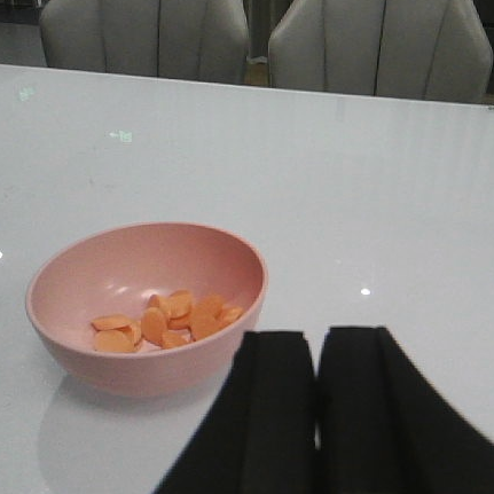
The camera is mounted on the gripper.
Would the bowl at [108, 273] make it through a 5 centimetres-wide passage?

Nope

